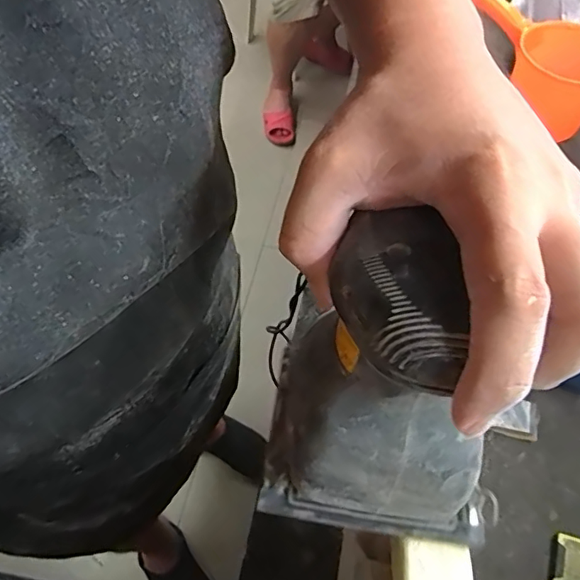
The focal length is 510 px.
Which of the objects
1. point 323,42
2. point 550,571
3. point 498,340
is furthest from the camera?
point 323,42

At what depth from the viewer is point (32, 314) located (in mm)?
206

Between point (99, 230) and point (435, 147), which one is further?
point (99, 230)

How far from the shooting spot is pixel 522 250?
0.526 ft

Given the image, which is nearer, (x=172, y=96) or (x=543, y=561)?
(x=172, y=96)

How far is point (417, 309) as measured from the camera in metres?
0.174

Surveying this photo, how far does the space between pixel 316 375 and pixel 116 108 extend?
0.481 ft

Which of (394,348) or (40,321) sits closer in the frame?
(394,348)

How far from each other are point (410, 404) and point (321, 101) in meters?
1.916

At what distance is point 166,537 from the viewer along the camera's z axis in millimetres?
1113

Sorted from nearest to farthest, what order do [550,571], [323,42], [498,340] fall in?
[498,340], [550,571], [323,42]

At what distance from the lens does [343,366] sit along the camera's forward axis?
230 millimetres

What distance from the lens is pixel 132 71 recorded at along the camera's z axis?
0.673ft

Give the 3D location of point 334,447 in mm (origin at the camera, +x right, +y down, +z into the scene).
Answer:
(20, 69, 227)

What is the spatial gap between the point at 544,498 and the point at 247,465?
0.855 meters

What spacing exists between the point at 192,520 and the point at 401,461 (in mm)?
1150

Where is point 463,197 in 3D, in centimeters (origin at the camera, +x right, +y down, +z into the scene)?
(6.0, -3.2, 17.7)

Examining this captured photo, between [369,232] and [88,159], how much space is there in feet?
0.387

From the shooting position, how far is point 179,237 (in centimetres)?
25.5

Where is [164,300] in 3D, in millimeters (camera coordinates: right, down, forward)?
(-73, 6, 299)

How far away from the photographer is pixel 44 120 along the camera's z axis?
7.43 inches

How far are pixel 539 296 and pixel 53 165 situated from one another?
0.599 ft

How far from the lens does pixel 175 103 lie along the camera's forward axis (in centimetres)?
22.8
